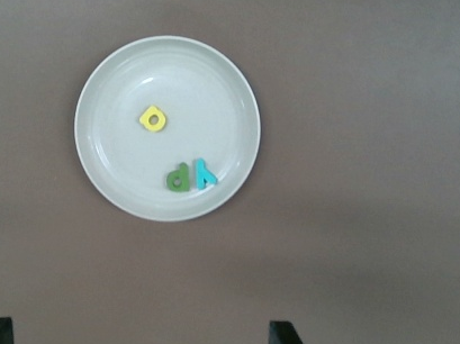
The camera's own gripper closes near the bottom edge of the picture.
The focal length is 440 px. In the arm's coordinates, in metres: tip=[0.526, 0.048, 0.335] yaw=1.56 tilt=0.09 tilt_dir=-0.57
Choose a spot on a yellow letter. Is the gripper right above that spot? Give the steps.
Yellow letter: at (154, 119)
Spot straight below the gripper: (174, 168)
Offset right in the image ≈ -0.022 m
Offset up in the image ≈ 0.055 m
Image right, in the arm's axes = (cos(yaw), sin(yaw)) = (cos(1.56), sin(1.56)) = (0.011, 1.000)
Image up, in the arm's axes = (-sin(yaw), cos(yaw)) = (-1.000, 0.011)
Move = offset right · image right + offset up · image up = -0.022 · (0.011, 1.000) + 0.055 · (-1.000, 0.011) = (-0.055, -0.021) m
Goal = tip + move = (0.526, 0.048) + (-0.055, -0.021) = (0.471, 0.027) m
Length of the move = √((-0.055)² + (-0.021)²) = 0.059 m
Lined up (within 0.02 m)? 0.059 ≥ 0.02, so no
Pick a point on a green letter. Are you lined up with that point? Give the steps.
Green letter: at (180, 178)
Spot straight below the gripper: (174, 168)
Offset right in the image ≈ 0.006 m
Offset up in the image ≈ -0.011 m
Image right, in the arm's axes = (cos(yaw), sin(yaw)) = (cos(1.56), sin(1.56)) = (0.011, 1.000)
Image up, in the arm's axes = (-sin(yaw), cos(yaw)) = (-1.000, 0.011)
Move = offset right · image right + offset up · image up = 0.006 · (0.011, 1.000) + (-0.011) · (-1.000, 0.011) = (0.011, 0.006) m
Goal = tip + move = (0.526, 0.048) + (0.011, 0.006) = (0.537, 0.054) m
Length of the move = √(0.011² + 0.006²) = 0.013 m
Lined up (within 0.02 m)? 0.013 < 0.02, so yes
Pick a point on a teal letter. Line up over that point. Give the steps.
Teal letter: at (203, 173)
Spot straight below the gripper: (174, 168)
Offset right in the image ≈ 0.031 m
Offset up in the image ≈ -0.005 m
Image right, in the arm's axes = (cos(yaw), sin(yaw)) = (cos(1.56), sin(1.56)) = (0.011, 1.000)
Image up, in the arm's axes = (-sin(yaw), cos(yaw)) = (-1.000, 0.011)
Move = offset right · image right + offset up · image up = 0.031 · (0.011, 1.000) + (-0.005) · (-1.000, 0.011) = (0.005, 0.031) m
Goal = tip + move = (0.526, 0.048) + (0.005, 0.031) = (0.531, 0.079) m
Length of the move = √(0.005² + 0.031²) = 0.031 m
Lined up to begin with (within 0.02 m)? 0.031 ≥ 0.02, so no
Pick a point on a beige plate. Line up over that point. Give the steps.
Beige plate: at (106, 152)
Spot straight below the gripper: (174, 168)
Offset right in the image ≈ -0.076 m
Offset up in the image ≈ 0.019 m
Image right, in the arm's axes = (cos(yaw), sin(yaw)) = (cos(1.56), sin(1.56)) = (0.011, 1.000)
Image up, in the arm's axes = (-sin(yaw), cos(yaw)) = (-1.000, 0.011)
Move = offset right · image right + offset up · image up = -0.076 · (0.011, 1.000) + 0.019 · (-1.000, 0.011) = (-0.020, -0.076) m
Goal = tip + move = (0.526, 0.048) + (-0.020, -0.076) = (0.506, -0.028) m
Length of the move = √((-0.020)² + (-0.076)²) = 0.079 m
Lined up to begin with (within 0.02 m)? 0.079 ≥ 0.02, so no
